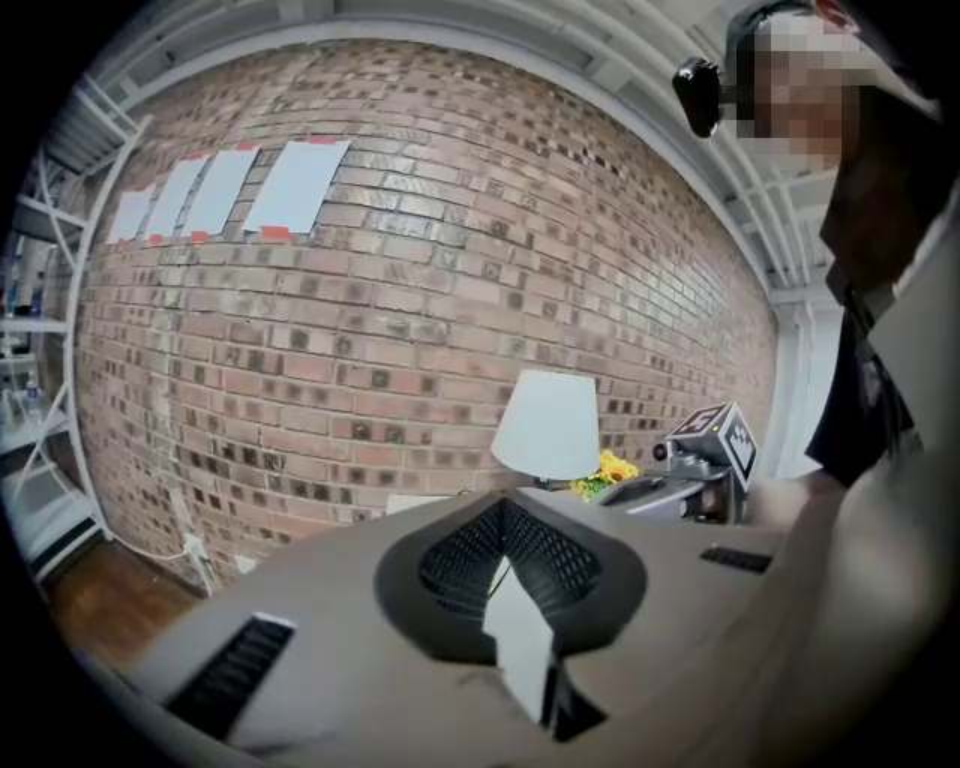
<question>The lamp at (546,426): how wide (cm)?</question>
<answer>approximately 17.5 cm</answer>
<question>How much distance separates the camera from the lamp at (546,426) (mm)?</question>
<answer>approximately 356 mm</answer>
